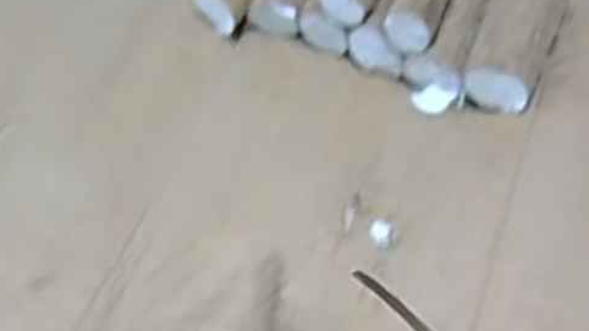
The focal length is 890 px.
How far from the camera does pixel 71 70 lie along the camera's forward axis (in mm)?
714

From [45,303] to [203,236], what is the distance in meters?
0.11

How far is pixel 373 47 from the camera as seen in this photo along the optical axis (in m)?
0.68

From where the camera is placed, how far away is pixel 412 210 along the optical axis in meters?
0.62

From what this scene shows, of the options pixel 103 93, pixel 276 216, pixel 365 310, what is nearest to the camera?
pixel 365 310

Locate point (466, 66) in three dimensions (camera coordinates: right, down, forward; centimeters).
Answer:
(12.4, -7.2, 63.7)

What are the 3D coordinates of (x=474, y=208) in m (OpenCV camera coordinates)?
(0.122, 0.029, 0.595)

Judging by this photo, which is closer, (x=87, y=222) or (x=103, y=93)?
(x=87, y=222)

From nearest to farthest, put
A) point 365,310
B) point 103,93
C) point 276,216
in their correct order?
point 365,310
point 276,216
point 103,93

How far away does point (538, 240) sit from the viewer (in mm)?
567

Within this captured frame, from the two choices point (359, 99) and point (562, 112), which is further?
point (359, 99)

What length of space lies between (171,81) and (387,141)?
177 mm

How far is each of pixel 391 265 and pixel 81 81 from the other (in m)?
0.29

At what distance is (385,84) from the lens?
0.69 m

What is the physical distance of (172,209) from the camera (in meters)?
0.64

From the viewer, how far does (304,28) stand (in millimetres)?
703

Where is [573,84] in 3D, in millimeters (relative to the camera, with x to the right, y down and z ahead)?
(203, -59, 635)

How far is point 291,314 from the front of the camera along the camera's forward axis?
1.901 ft

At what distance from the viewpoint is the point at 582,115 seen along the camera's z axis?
2.042 feet

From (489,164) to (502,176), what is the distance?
16 mm

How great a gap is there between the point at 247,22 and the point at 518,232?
11.33 inches

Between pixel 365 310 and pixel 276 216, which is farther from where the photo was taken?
pixel 276 216

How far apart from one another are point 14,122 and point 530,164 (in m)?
0.38
